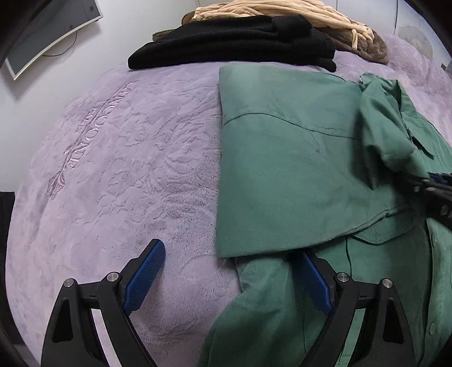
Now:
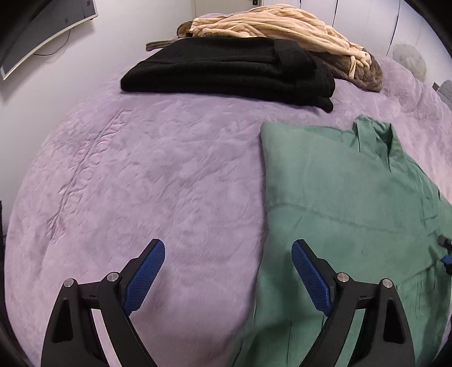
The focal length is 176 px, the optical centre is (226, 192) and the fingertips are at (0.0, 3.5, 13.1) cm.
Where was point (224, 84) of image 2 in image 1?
[225, 50]
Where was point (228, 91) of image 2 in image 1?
[229, 56]
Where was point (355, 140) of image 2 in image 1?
[359, 87]
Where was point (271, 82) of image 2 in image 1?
[269, 43]
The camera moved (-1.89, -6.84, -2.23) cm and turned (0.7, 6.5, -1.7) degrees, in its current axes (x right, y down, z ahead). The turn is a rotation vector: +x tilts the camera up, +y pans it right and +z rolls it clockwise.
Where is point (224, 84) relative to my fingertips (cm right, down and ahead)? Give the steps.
Same point in image 1: (225, 50)
Lens distortion: too large to triangulate
Depth by eye: about 26.8 cm
Right of the camera: about -0.3 cm
Down from the camera: about -19.0 cm
From the fingertips = (right, down, depth) - fingertips = (-0.3, -19.0, 26.8) - (0.0, 3.5, 13.1) = (-0.3, -22.5, 13.7) cm
Between the fingers? no
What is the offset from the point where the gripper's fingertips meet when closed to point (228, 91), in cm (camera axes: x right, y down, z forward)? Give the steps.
Same point in image 1: (229, 56)
Lens distortion: too large to triangulate
Depth by eye: about 27.6 cm
Right of the camera: about 0.4 cm
Down from the camera: about -18.1 cm
From the fingertips = (right, down, depth) - fingertips = (0.4, -18.1, 27.6) - (0.0, 3.5, 13.1) = (0.4, -21.6, 14.5) cm
Between the fingers? no
